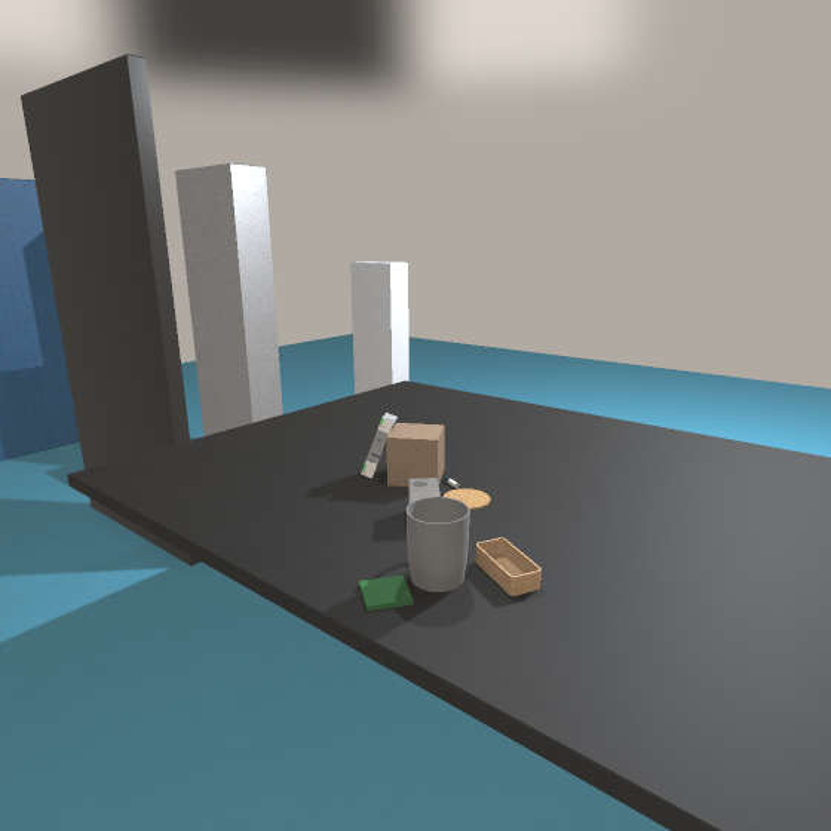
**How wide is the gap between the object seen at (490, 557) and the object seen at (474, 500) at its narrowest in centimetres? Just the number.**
16.9

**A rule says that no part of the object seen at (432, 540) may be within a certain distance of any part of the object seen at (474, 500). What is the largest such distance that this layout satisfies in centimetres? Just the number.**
17.4

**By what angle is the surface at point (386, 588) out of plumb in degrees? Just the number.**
90

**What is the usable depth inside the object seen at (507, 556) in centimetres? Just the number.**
2.8

